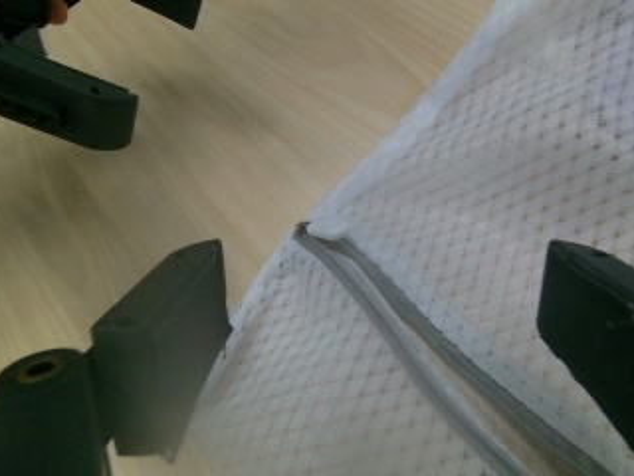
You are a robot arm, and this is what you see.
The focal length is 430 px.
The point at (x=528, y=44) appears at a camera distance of 16.0cm.
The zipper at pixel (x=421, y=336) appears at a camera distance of 14.9cm.
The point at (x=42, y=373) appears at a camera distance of 6.5cm.
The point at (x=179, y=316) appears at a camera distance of 7.6cm.
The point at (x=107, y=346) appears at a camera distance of 6.6cm.
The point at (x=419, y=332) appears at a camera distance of 15.0cm.
